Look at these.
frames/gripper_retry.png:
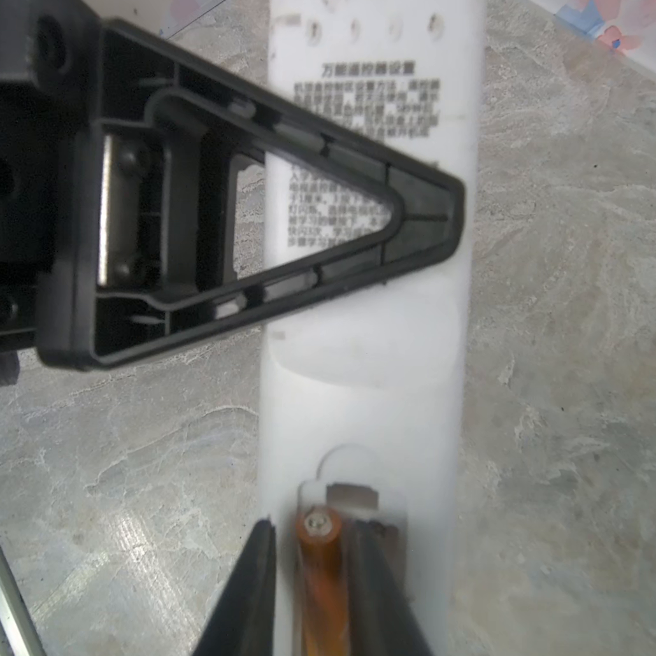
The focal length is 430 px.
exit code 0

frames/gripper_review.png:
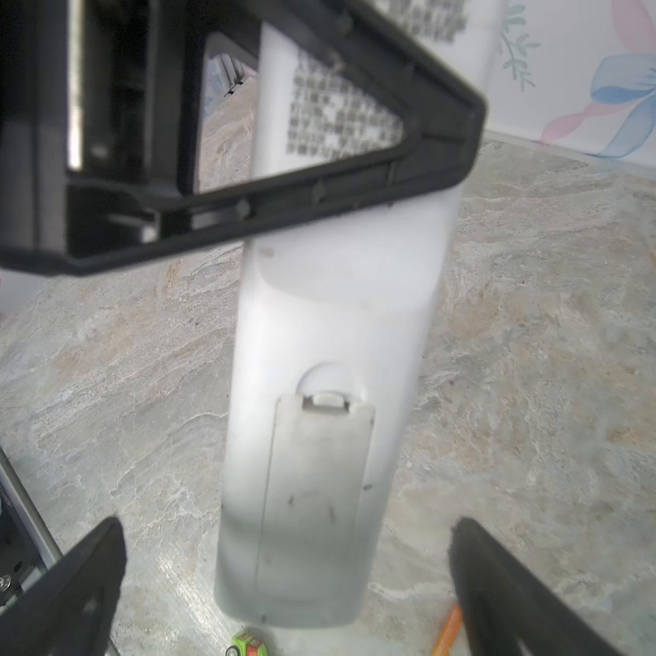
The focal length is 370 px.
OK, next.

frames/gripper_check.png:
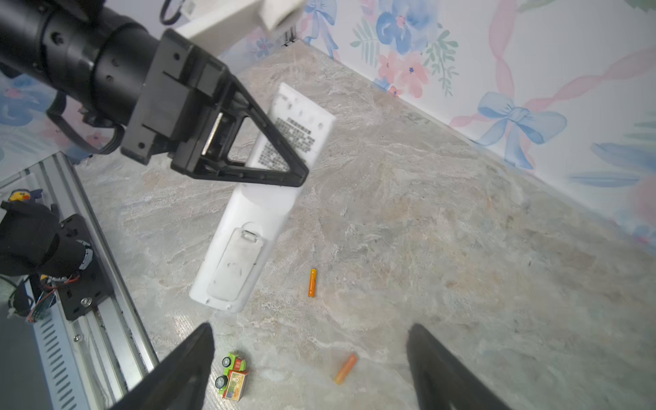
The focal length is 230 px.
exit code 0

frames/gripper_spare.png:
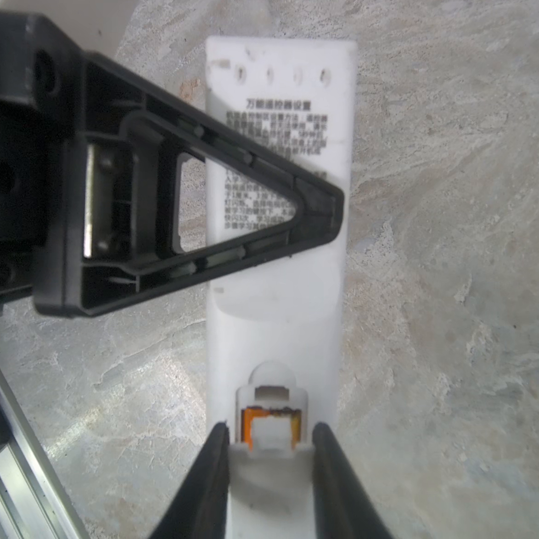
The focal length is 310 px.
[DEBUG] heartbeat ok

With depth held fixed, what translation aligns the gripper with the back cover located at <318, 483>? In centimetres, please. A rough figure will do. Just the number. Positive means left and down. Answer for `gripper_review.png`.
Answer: (-1, -1)
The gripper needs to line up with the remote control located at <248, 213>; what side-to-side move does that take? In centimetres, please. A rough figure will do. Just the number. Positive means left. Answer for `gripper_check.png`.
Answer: +5
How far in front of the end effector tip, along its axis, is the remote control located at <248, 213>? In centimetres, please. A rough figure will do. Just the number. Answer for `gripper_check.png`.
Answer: 10
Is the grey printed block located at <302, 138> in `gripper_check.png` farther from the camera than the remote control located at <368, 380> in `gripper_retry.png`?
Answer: Yep
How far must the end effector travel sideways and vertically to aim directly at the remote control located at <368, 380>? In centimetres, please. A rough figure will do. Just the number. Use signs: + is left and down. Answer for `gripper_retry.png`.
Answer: (-1, -3)
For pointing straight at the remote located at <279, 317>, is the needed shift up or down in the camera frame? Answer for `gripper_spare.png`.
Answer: up
